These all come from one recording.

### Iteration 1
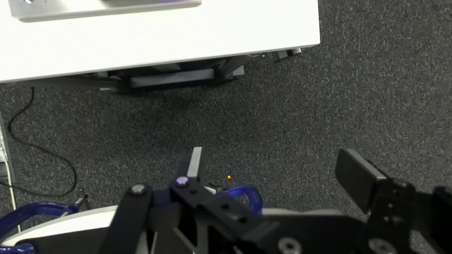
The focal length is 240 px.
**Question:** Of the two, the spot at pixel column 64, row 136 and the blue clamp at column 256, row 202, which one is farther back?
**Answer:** The spot at pixel column 64, row 136


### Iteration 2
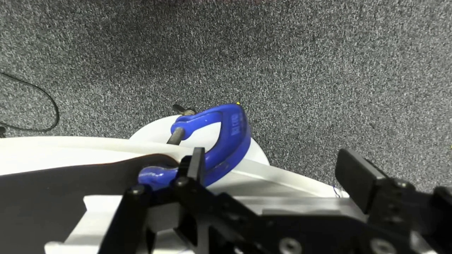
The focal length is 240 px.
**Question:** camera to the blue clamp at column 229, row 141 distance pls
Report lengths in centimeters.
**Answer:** 19.3 cm

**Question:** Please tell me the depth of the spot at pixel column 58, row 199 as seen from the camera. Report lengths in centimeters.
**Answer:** 20.5 cm

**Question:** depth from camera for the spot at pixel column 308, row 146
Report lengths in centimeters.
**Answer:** 100.6 cm


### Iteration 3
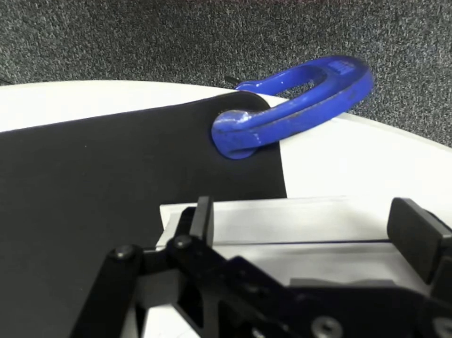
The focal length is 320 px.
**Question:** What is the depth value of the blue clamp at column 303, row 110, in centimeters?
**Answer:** 15.0 cm

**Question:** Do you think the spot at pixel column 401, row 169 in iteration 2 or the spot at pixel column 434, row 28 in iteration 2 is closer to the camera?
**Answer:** The spot at pixel column 434, row 28 in iteration 2


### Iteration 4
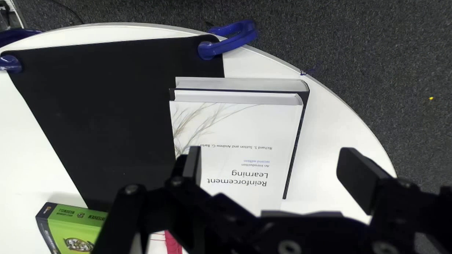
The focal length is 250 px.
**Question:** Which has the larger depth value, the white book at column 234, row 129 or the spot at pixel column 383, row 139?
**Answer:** The spot at pixel column 383, row 139

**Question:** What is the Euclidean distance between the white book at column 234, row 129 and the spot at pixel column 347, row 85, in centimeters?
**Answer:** 100.9 cm

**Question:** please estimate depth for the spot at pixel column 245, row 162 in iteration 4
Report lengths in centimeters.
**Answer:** 40.8 cm

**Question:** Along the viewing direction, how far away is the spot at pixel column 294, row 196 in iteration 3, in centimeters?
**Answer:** 20.1 cm

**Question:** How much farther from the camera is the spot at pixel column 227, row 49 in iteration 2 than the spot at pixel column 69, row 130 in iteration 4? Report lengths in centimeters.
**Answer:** 36.8 cm

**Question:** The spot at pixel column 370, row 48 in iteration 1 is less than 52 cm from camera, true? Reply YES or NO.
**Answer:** NO

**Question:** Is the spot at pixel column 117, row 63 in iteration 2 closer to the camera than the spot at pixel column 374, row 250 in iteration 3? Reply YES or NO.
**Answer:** NO

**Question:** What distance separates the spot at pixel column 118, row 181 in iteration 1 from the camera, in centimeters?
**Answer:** 114.1 cm

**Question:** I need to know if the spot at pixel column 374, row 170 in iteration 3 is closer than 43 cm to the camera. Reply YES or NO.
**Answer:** YES

